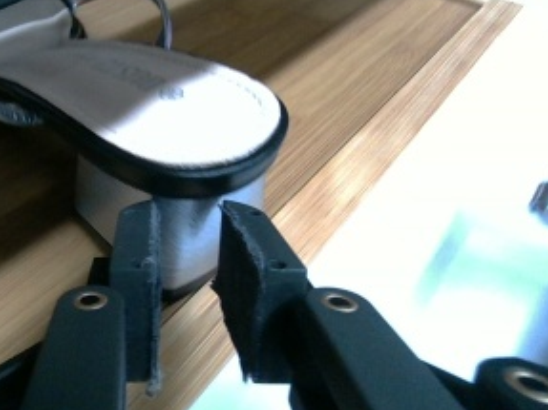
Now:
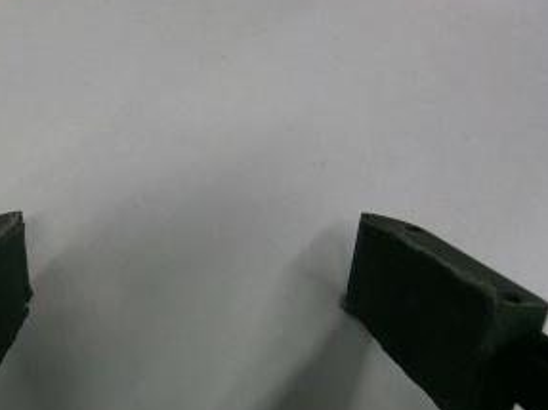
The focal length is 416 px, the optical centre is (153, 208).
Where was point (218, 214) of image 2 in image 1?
out of view
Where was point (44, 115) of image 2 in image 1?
out of view
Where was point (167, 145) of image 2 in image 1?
out of view
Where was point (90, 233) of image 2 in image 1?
out of view
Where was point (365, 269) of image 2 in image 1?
on the gripper
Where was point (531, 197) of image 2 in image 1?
out of view
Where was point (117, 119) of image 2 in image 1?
out of view
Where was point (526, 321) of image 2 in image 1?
on the gripper
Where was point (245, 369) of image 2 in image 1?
out of view
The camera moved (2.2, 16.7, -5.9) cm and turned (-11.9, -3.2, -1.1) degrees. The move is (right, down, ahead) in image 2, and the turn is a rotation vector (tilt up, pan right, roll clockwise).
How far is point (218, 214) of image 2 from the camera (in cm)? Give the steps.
Same point in image 1: out of view, so can't triangulate
Estimated depth: about 10.5 cm
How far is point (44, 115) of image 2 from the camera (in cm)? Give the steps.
Same point in image 1: out of view, so can't triangulate
Estimated depth: about 12.5 cm
